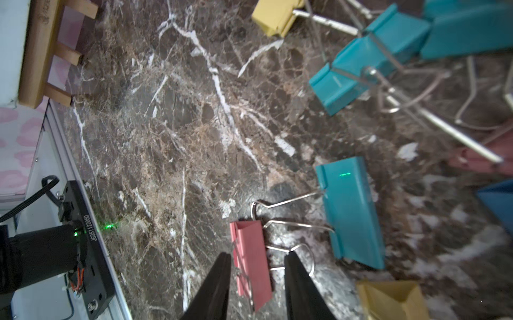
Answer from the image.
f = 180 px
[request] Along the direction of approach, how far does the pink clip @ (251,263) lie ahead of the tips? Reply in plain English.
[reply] For the fingertips to be even with the pink clip @ (251,263), the arm must advance 1.7 cm.
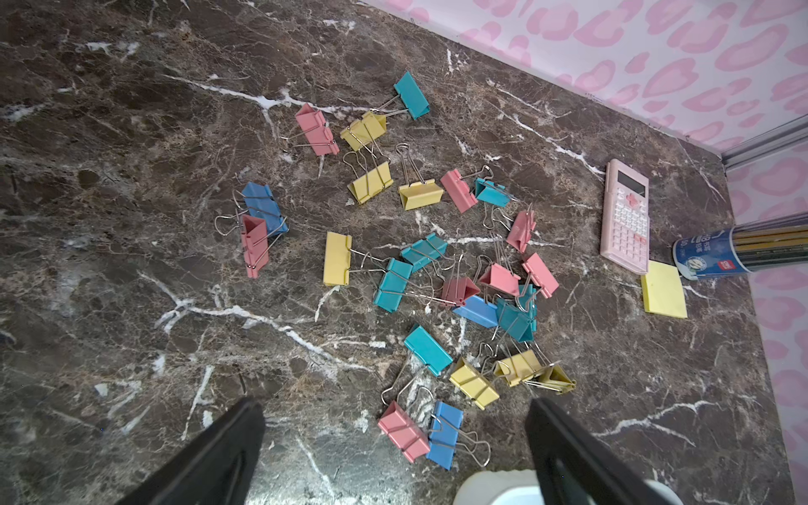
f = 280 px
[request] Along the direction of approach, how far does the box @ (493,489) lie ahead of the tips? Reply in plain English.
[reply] For the fingertips to be even with the box @ (493,489), the arm must advance 8.9 cm.
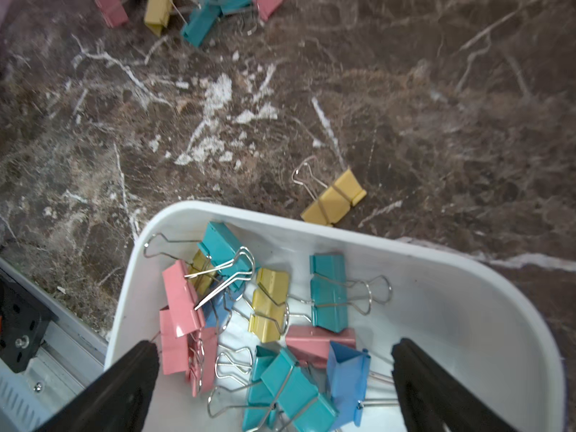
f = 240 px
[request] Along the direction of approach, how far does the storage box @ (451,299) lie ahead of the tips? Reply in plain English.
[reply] For the fingertips to be even with the storage box @ (451,299), the arm must advance 6.2 cm.
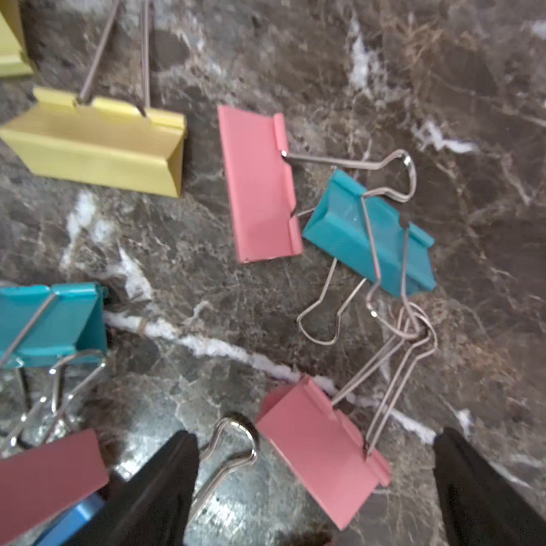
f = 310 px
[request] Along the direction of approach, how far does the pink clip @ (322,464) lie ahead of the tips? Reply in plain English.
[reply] For the fingertips to be even with the pink clip @ (322,464), the arm must advance 0.8 cm.
